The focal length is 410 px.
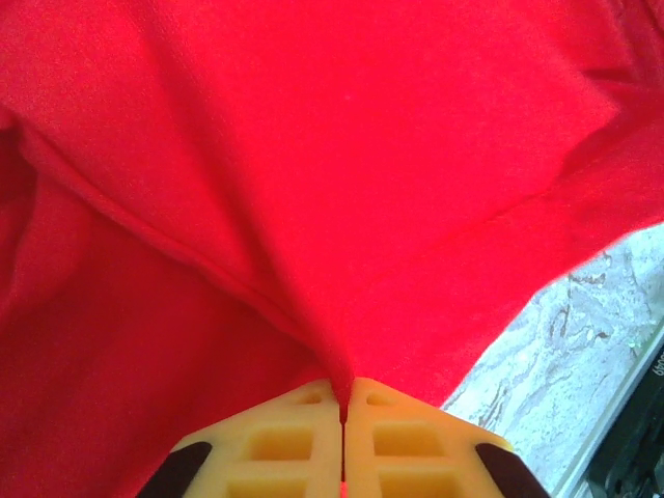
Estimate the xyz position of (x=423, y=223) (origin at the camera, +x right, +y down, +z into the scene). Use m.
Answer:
(0.028, -0.008, 0.133)

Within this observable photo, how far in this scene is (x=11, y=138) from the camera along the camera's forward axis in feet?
0.25

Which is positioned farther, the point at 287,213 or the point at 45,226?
the point at 287,213

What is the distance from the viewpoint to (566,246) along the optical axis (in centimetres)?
17.3

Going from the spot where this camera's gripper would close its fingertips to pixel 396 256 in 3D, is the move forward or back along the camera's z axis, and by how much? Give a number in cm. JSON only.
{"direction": "forward", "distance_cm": 3.6}

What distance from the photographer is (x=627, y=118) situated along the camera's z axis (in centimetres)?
19.0

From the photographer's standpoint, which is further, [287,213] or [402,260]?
[402,260]

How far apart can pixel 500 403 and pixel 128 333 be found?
0.14 meters

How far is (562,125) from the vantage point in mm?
169

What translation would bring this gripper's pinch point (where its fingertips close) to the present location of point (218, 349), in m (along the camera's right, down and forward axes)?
(-0.030, -0.011, 0.005)

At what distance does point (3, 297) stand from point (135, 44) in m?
0.06

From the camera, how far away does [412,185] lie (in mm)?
129

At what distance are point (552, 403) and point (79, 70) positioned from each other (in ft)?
0.71

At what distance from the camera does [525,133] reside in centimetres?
15.7

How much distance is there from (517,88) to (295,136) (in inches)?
3.74

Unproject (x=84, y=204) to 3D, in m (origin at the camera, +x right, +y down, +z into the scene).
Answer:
(-0.052, -0.009, 0.083)

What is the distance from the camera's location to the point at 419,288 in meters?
0.13

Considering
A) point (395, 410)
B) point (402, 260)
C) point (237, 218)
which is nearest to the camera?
point (395, 410)

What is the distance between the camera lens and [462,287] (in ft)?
0.46

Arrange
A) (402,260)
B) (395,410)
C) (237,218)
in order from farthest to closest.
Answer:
(402,260), (237,218), (395,410)

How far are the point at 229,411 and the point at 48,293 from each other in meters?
0.05

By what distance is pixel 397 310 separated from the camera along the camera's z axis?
0.13 meters

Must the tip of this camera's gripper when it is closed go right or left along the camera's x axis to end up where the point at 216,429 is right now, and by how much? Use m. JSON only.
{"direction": "left", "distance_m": 0.022}

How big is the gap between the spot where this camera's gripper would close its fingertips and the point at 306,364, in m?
0.02

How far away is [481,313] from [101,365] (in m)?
0.12

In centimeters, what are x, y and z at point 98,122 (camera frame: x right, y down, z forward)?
(-4.8, -2.6, 8.2)
